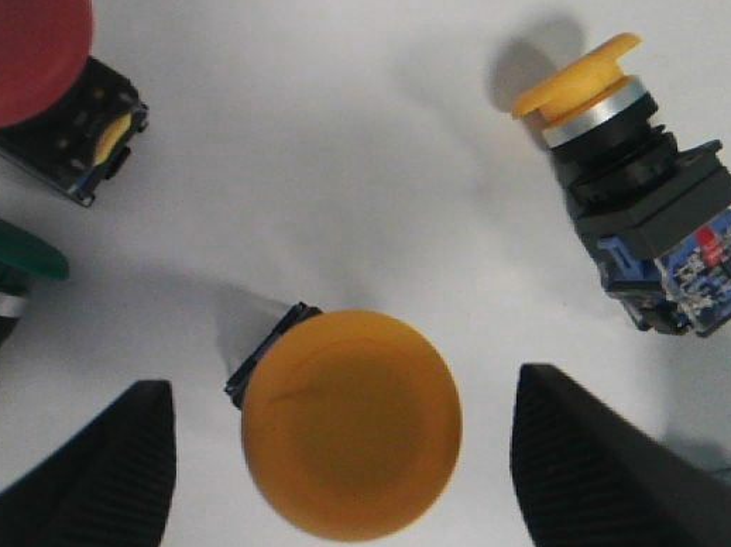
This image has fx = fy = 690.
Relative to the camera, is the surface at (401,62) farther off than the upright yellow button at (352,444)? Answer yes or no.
Yes.
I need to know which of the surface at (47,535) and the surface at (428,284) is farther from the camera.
surface at (428,284)
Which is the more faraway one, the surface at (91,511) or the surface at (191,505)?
surface at (191,505)
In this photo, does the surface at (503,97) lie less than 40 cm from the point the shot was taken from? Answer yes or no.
Yes.
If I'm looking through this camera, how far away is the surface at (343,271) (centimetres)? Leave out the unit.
20.2
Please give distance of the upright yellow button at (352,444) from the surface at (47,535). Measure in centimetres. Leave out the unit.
5.6
